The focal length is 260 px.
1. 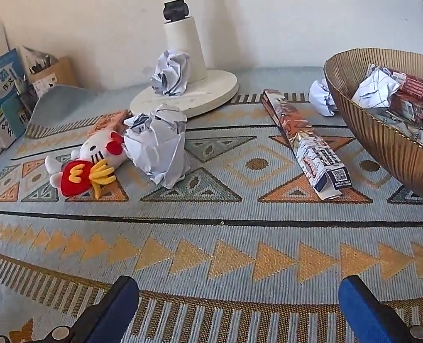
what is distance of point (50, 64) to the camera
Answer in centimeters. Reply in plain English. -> The depth at point (50, 64) is 40.6 cm.
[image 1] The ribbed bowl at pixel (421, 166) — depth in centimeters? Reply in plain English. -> The camera sees the ribbed bowl at pixel (421, 166) at a depth of 10.1 cm.
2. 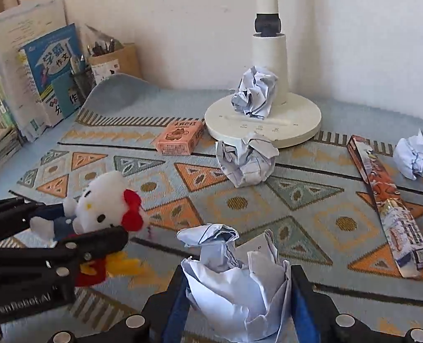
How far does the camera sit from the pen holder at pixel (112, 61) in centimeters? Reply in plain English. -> From the lens, the pen holder at pixel (112, 61) is about 41.6 cm away.
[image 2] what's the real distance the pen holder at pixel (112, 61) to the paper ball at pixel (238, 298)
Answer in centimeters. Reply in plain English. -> The pen holder at pixel (112, 61) and the paper ball at pixel (238, 298) are 45.5 cm apart.
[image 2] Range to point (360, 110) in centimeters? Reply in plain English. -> The range from the camera to point (360, 110) is 34.3 cm.
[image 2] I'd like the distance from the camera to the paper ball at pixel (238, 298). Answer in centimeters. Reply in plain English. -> The image puts the paper ball at pixel (238, 298) at a depth of 9.4 cm.
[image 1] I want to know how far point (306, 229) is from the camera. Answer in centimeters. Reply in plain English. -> Looking through the camera, point (306, 229) is about 15.8 cm away.
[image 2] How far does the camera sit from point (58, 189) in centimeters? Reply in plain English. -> Point (58, 189) has a depth from the camera of 30.4 cm.
